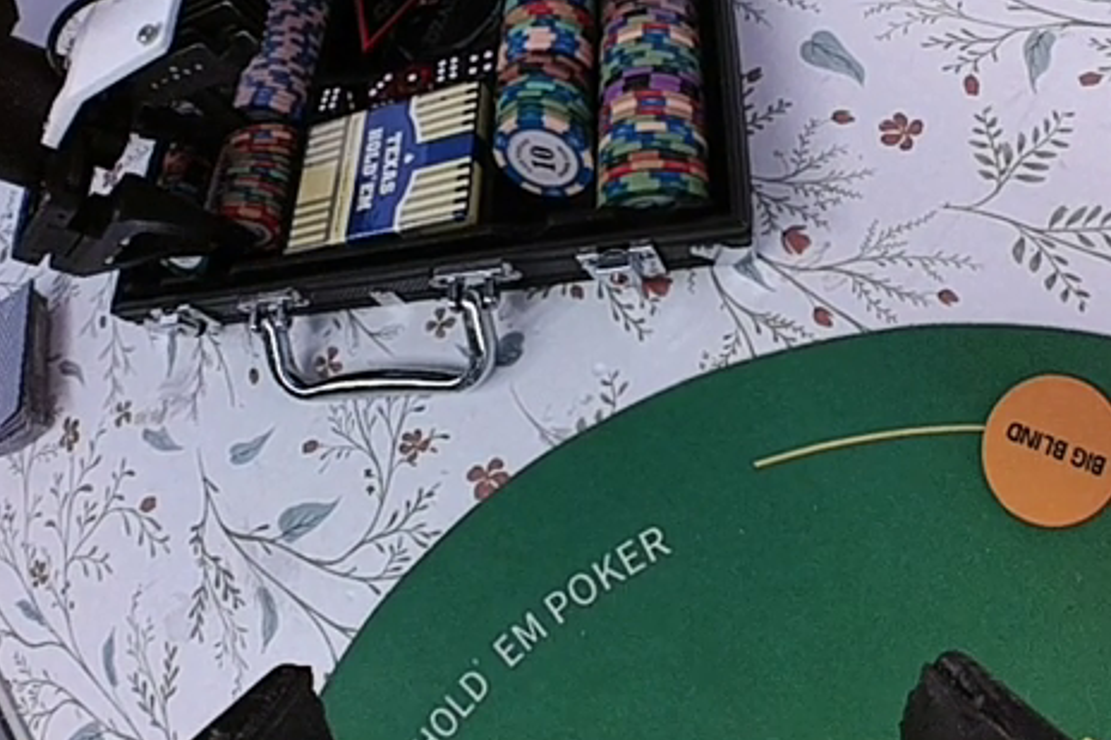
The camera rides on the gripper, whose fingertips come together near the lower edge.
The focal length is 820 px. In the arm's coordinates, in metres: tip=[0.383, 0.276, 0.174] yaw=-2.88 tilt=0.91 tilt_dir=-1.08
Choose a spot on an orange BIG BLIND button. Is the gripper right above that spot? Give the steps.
Orange BIG BLIND button: at (1052, 446)
Spot straight below the gripper: (764, 666)
Gap right in the image ≈ 0.098 m
Gap up in the image ≈ 0.058 m
Image right, in the arm's axes = (cos(yaw), sin(yaw)) = (cos(-2.88), sin(-2.88)) = (-0.966, -0.259)
Image up, in the arm's axes = (-sin(yaw), cos(yaw)) = (0.259, -0.966)
Move = gap right · image right + gap up · image up = 0.098 · (-0.966, -0.259) + 0.058 · (0.259, -0.966) = (-0.080, -0.081) m
Goal = tip + move = (0.383, 0.276) + (-0.080, -0.081) = (0.303, 0.195) m
Length of the move = √((-0.080)² + (-0.081)²) = 0.114 m
Lined up (within 0.02 m)? 0.114 ≥ 0.02, so no
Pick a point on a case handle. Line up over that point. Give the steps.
Case handle: at (472, 298)
Spot straight below the gripper: (764, 666)
Gap right in the image ≈ -0.091 m
Gap up in the image ≈ 0.129 m
Image right, in the arm's axes = (cos(yaw), sin(yaw)) = (cos(-2.88), sin(-2.88)) = (-0.966, -0.259)
Image up, in the arm's axes = (-sin(yaw), cos(yaw)) = (0.259, -0.966)
Move = gap right · image right + gap up · image up = -0.091 · (-0.966, -0.259) + 0.129 · (0.259, -0.966) = (0.121, -0.101) m
Goal = tip + move = (0.383, 0.276) + (0.121, -0.101) = (0.504, 0.175) m
Length of the move = √(0.121² + (-0.101)²) = 0.158 m
Lined up before moving (within 0.02 m)? 0.158 ≥ 0.02, so no
